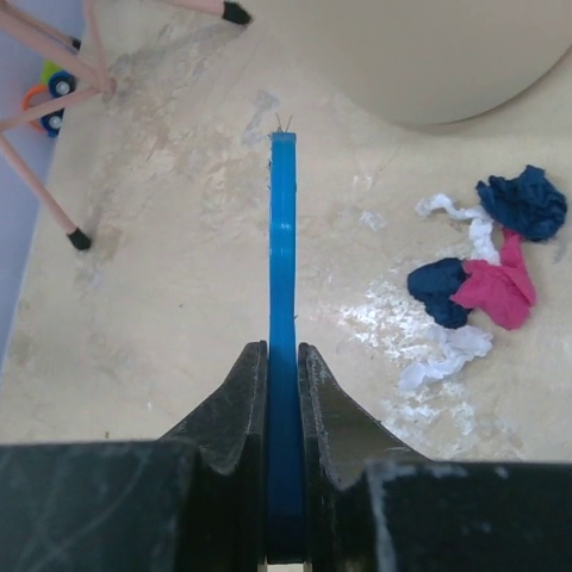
Question: Say the dark blue scrap at pixel (523, 203) is blown leftward. Does it drift toward the middle or the edge of the image?
Answer: The middle.

Question: Would lifting the dark blue scrap at pixel (523, 203) straight up in the picture leave it on the left side of the image?
Answer: No.

